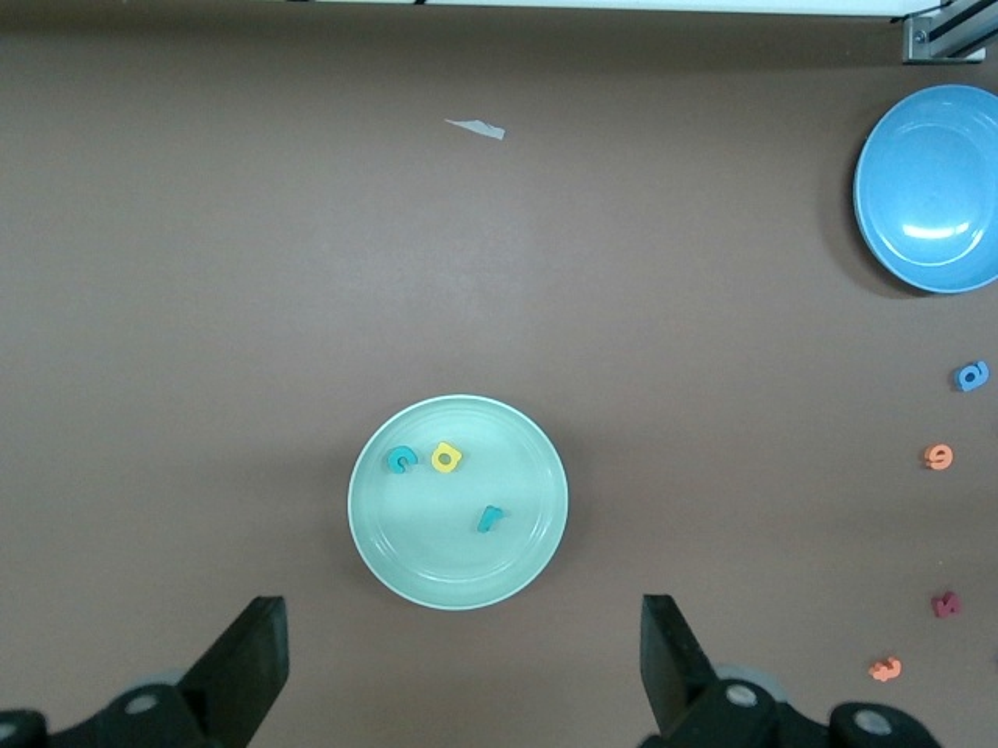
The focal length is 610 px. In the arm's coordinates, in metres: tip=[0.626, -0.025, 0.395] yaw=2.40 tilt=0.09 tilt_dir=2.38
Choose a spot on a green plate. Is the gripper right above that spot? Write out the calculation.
Green plate: at (424, 538)
Where the gripper would land: (453, 411)
Error right in the image ~ -0.030 m
Error up in the image ~ -0.118 m
Image right, in the arm's axes = (cos(yaw), sin(yaw)) = (cos(2.40), sin(2.40)) = (-0.737, 0.675)
Image up, in the arm's axes = (-sin(yaw), cos(yaw)) = (-0.675, -0.737)
Move = error right * image right + error up * image up = -0.030 * (-0.737, 0.675) + (-0.118) * (-0.675, -0.737) = (0.102, 0.067) m
New position = tip + move = (0.626, -0.025) + (0.102, 0.067) = (0.728, 0.042) m
Length of the move = sqrt(0.102**2 + 0.067**2) = 0.122 m
Lined up (within 0.02 m)? 0.122 >= 0.02, so no
